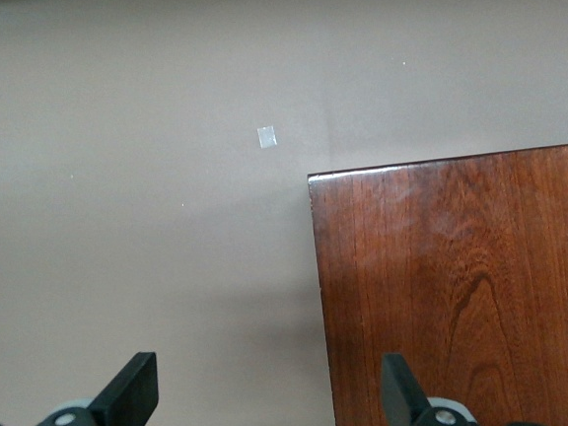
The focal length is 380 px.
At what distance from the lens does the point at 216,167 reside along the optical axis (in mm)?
583

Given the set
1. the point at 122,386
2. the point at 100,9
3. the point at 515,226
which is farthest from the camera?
the point at 100,9

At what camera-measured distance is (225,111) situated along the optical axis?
1.897 ft

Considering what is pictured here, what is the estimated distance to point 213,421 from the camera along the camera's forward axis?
1.969 ft

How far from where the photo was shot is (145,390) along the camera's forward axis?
0.463ft

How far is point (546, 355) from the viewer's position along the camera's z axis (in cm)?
35.7

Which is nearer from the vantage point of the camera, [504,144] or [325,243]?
[325,243]

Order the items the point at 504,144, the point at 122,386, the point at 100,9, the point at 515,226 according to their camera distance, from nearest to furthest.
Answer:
1. the point at 122,386
2. the point at 515,226
3. the point at 504,144
4. the point at 100,9

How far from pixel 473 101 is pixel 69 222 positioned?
64.1 cm

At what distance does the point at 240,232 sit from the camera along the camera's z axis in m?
0.58

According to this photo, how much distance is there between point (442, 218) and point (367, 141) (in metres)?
0.23

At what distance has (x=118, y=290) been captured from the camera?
1.979 feet

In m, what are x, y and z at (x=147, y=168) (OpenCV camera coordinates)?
(-0.209, -0.069, 0.591)

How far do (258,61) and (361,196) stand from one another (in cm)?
31.4

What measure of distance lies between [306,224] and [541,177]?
0.31m

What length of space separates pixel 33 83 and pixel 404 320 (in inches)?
24.98

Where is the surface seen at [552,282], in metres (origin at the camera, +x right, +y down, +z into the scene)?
(0.257, 0.066, 0.354)

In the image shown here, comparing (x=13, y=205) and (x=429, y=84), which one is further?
(x=13, y=205)

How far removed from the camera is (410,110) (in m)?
0.56

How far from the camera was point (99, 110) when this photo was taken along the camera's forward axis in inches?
23.33

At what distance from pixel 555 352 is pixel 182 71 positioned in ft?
1.92

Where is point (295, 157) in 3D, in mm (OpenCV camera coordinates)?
(17, -83, 574)
